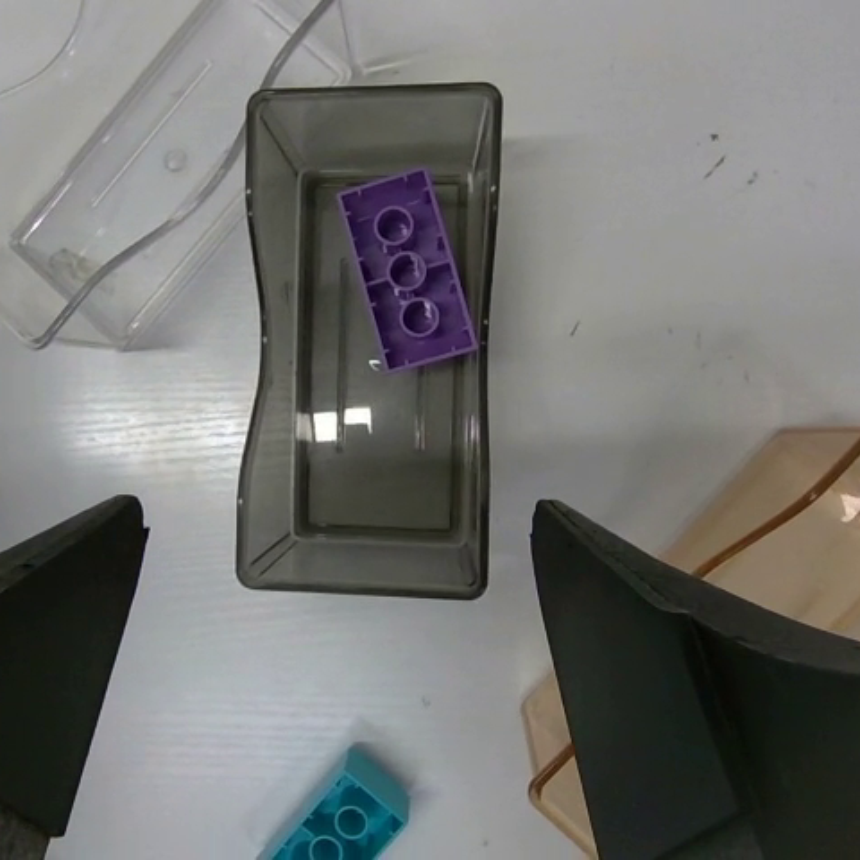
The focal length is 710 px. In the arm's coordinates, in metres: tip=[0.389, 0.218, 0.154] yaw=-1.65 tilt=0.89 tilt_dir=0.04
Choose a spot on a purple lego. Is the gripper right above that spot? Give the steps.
Purple lego: at (395, 224)
Going straight down, the gripper lands at: (399, 475)
Offset right in the picture ≈ 0.003 m
Offset up in the picture ≈ 0.088 m
Picture right, in the arm's axes = (cos(yaw), sin(yaw)) = (cos(-1.65), sin(-1.65)) = (-0.079, -0.997)
Picture up, in the arm's axes = (-sin(yaw), cos(yaw)) = (0.997, -0.079)
Move = offset right × picture right + offset up × picture up = 0.003 × (-0.079, -0.997) + 0.088 × (0.997, -0.079) = (0.087, -0.010) m
New position = tip + move = (0.389, 0.218) + (0.087, -0.010) = (0.476, 0.208) m
Distance to move = √(0.087² + (-0.010)²) = 0.088 m
Lined up (within 0.02 m)? 0.088 ≥ 0.02, so no
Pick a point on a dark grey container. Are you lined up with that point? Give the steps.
Dark grey container: at (364, 482)
Going straight down, the gripper lands at: (399, 475)
Offset right in the picture ≈ -0.014 m
Offset up in the picture ≈ -0.003 m
Picture right, in the arm's axes = (cos(yaw), sin(yaw)) = (cos(-1.65), sin(-1.65)) = (-0.079, -0.997)
Picture up, in the arm's axes = (-sin(yaw), cos(yaw)) = (0.997, -0.079)
Move = offset right × picture right + offset up × picture up = -0.014 × (-0.079, -0.997) + (-0.003) × (0.997, -0.079) = (-0.002, 0.014) m
New position = tip + move = (0.389, 0.218) + (-0.002, 0.014) = (0.387, 0.232) m
Distance to move = √((-0.002)² + 0.014²) = 0.014 m
Lined up (within 0.02 m)? 0.014 < 0.02, so yes
